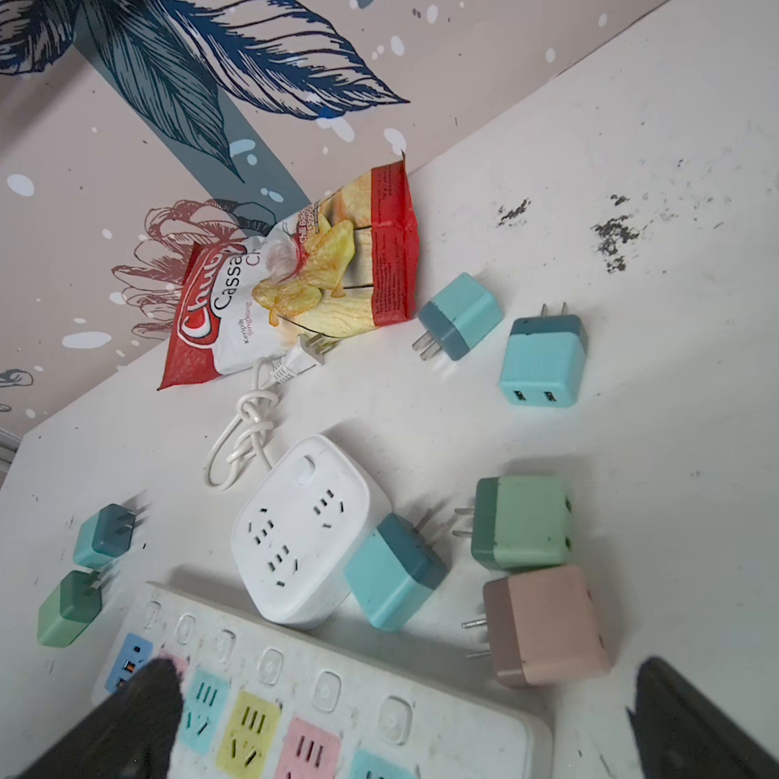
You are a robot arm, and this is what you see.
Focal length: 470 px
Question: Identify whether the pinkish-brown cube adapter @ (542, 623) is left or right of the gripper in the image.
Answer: Right, I think.

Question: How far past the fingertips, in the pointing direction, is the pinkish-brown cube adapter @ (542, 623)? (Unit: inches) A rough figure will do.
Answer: 3 in.

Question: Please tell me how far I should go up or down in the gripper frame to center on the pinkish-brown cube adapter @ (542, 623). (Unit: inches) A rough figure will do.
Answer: Move the gripper 3 in down.

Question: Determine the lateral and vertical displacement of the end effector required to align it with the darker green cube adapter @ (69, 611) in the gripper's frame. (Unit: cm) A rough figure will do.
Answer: You'd move 28 cm left and 23 cm down.

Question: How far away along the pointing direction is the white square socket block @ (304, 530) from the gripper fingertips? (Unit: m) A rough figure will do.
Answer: The white square socket block @ (304, 530): 0.17 m.

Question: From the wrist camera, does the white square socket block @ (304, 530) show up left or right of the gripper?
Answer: Hmm, left.

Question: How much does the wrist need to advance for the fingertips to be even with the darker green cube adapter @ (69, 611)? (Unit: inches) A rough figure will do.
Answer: 9 in ahead.

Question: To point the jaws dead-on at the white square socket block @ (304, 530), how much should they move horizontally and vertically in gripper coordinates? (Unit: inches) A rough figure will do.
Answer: Go 2 in left and 4 in down.

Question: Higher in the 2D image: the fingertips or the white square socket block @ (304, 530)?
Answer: In the 2D image, the white square socket block @ (304, 530) appears higher than the fingertips.

